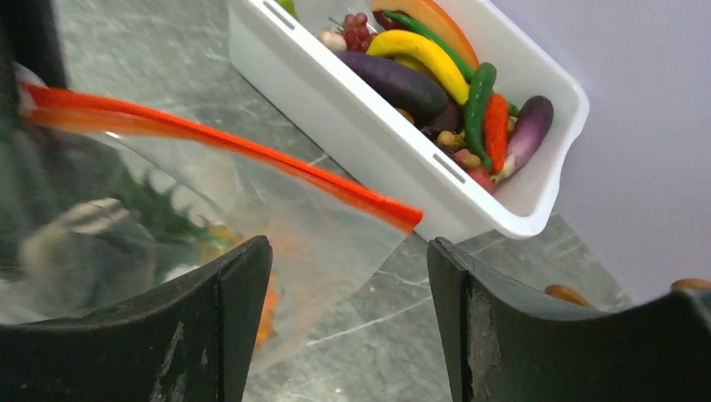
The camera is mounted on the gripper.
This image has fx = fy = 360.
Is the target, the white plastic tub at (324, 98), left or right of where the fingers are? Left.
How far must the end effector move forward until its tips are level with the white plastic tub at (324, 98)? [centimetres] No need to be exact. Approximately 24 centimeters.
